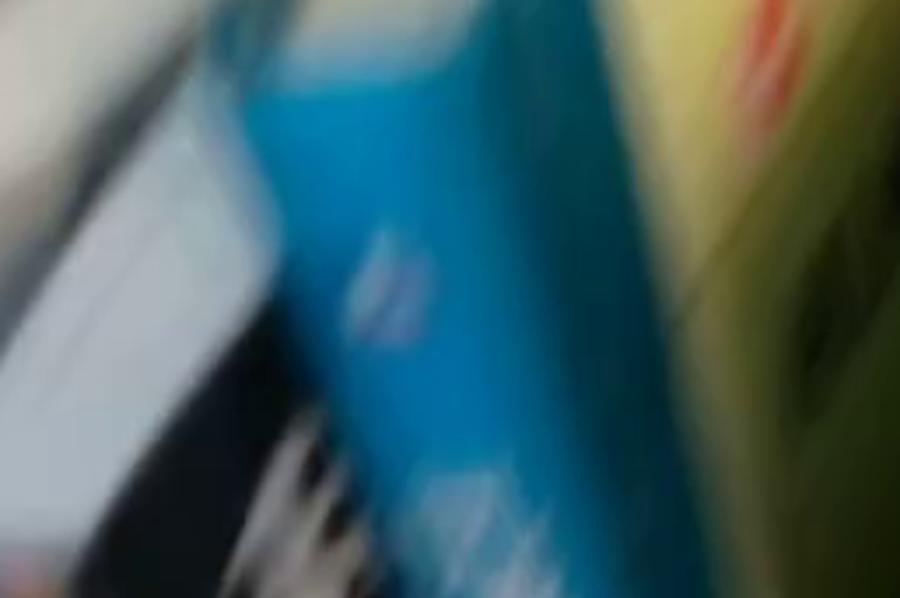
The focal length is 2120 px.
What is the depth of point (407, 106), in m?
0.14
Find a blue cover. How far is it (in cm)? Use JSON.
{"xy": [467, 257], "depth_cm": 15.0}
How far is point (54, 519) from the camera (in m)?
0.15
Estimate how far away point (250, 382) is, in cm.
15.8
